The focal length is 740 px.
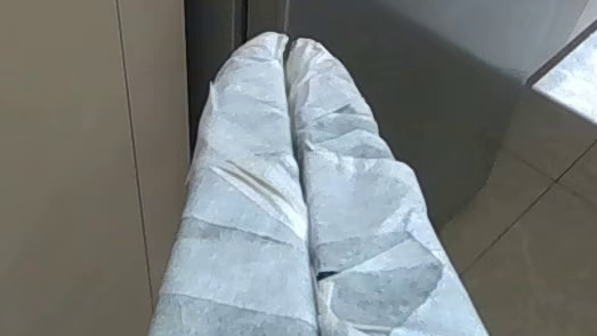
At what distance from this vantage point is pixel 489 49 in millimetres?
975

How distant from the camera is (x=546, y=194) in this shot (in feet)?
4.59

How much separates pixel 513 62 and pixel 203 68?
0.58 m

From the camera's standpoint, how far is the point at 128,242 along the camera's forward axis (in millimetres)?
733

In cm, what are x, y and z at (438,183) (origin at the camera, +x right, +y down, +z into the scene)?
(19.7, 1.9, 113.2)

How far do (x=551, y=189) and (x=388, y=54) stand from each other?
78.8 centimetres

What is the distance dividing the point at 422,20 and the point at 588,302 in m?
0.72

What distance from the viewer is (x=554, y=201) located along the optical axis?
4.579 ft

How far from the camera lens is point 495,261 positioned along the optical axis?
130.4 cm

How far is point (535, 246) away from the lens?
133.2cm

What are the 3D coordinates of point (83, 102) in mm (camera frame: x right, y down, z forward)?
(-169, -51, 556)

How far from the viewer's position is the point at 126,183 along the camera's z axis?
66.9 cm

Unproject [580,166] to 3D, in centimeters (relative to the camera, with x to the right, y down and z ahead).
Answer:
(51.0, -0.8, 145.1)

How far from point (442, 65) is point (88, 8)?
47.7cm

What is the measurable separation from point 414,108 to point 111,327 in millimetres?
419

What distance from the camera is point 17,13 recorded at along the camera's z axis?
1.487 feet

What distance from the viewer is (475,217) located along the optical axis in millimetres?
1357
